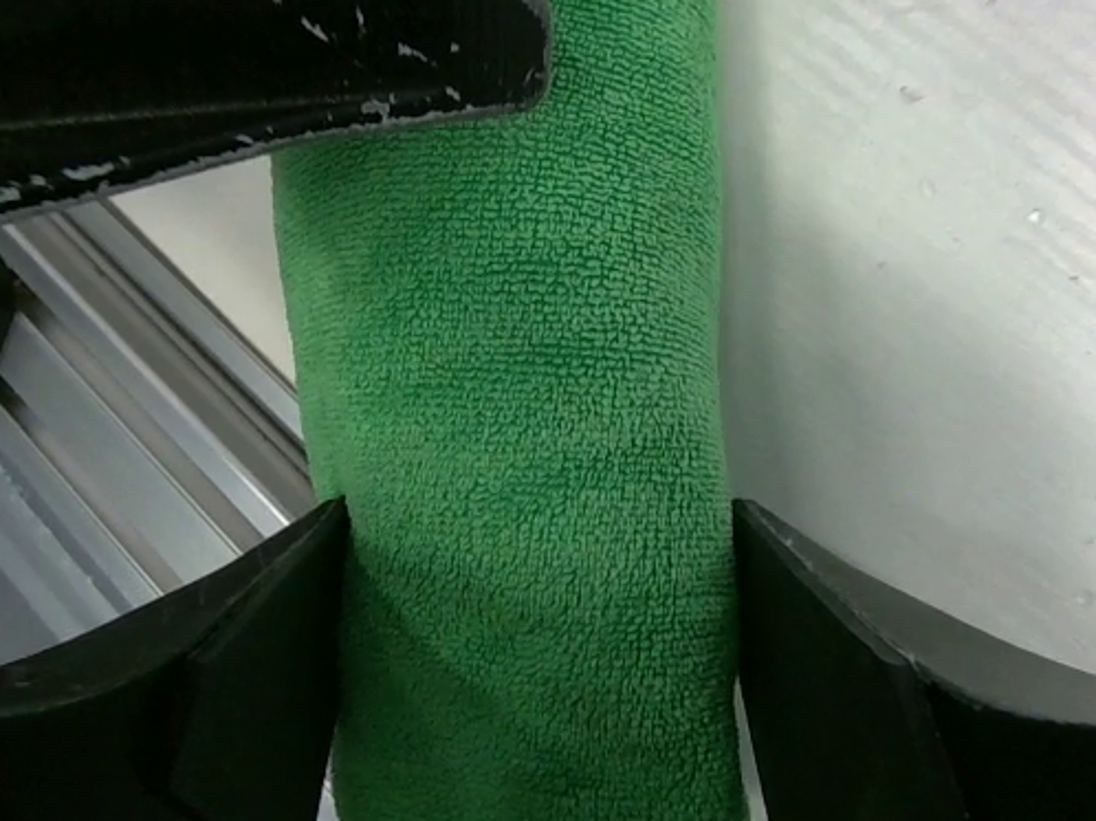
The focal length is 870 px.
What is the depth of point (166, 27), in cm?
8.2
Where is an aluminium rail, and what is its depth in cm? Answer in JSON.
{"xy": [113, 381], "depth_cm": 23.3}
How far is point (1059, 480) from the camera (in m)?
0.138
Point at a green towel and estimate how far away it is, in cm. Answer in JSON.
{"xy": [509, 313], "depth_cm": 11.8}
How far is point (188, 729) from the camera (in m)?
0.078
